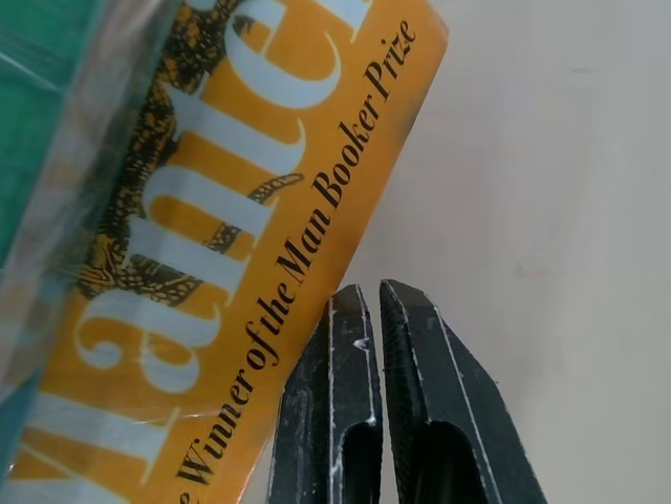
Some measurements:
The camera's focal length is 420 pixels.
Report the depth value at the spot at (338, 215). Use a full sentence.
Measured from the camera, the spot at (338, 215) is 90 mm away.
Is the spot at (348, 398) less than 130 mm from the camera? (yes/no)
yes
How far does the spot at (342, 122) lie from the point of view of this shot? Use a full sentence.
The distance from the camera to the spot at (342, 122) is 87 mm.
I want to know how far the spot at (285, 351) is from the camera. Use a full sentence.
The picture puts the spot at (285, 351) at a depth of 89 mm.
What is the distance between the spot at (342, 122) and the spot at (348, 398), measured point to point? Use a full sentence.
The straight-line distance between the spot at (342, 122) and the spot at (348, 398) is 55 mm.
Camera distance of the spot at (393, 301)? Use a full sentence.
The distance between the camera and the spot at (393, 301) comes out to 82 mm.
